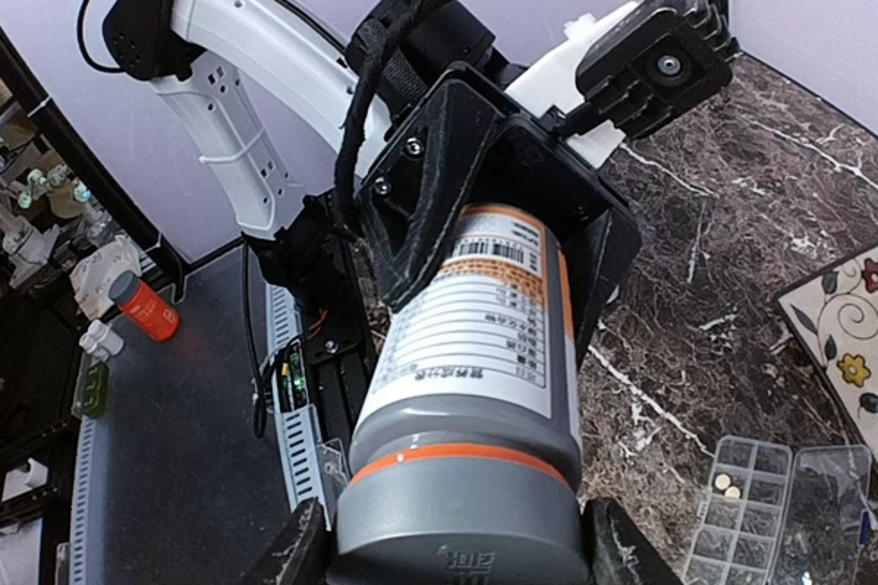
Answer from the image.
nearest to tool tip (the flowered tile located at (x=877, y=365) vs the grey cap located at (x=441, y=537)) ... the grey cap
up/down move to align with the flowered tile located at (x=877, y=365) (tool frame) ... 13.3 cm down
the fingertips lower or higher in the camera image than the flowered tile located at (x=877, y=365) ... lower
